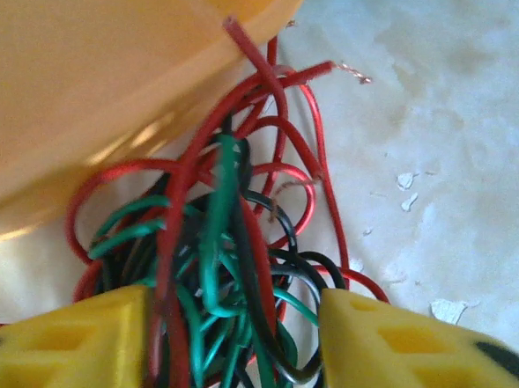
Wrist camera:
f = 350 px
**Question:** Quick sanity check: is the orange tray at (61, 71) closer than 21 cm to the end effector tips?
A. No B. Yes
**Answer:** B. Yes

